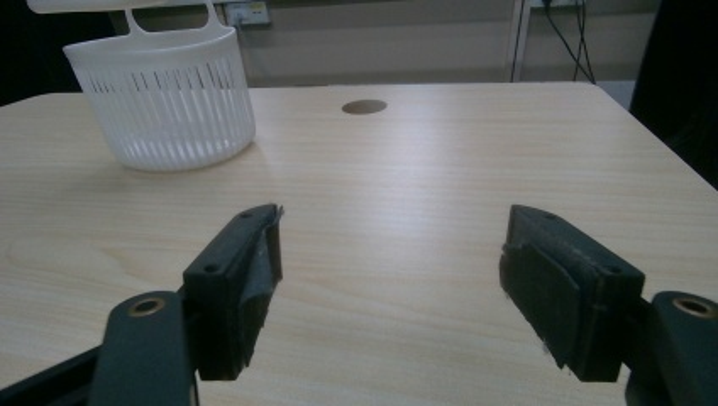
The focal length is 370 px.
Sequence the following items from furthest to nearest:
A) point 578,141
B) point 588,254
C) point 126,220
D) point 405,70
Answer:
1. point 405,70
2. point 578,141
3. point 126,220
4. point 588,254

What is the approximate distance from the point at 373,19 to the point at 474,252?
1.482m

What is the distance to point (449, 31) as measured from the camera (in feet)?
4.701

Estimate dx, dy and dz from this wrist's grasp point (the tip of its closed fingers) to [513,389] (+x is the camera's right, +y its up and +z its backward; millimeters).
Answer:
(49, -60, -22)

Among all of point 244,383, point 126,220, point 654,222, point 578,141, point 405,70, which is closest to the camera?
point 244,383

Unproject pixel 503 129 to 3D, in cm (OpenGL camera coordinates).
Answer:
(12.9, 6.6, -32.2)

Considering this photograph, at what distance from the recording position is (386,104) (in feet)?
1.327

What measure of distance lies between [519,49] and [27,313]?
5.220ft

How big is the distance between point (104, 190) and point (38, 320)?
0.136m

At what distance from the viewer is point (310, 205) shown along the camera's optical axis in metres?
0.246

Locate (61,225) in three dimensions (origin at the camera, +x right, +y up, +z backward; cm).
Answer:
(-20.4, -1.5, -25.2)

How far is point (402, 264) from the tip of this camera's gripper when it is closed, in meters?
0.085

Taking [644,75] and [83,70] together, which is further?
[644,75]

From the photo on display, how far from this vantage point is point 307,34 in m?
1.548

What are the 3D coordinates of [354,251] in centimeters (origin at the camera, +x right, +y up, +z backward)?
(-0.2, -2.6, -20.3)

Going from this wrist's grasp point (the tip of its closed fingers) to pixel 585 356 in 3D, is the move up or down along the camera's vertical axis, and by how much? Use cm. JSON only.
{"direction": "down", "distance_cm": 2.1}

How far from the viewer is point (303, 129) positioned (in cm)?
36.0

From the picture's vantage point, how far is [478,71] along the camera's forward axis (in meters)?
1.496

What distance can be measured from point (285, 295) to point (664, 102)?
1286mm

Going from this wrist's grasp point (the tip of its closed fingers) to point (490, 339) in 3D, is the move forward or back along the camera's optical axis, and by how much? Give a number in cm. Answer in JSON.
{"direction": "forward", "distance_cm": 4.0}

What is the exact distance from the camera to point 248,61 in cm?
166.5

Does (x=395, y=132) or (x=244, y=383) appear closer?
(x=244, y=383)

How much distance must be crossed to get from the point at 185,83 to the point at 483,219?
0.232 m

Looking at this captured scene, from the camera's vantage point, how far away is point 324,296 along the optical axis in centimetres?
17.8

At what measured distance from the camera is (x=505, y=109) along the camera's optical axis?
0.364 meters

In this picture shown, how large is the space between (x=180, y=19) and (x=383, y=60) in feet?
2.776

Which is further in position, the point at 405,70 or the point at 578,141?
the point at 405,70
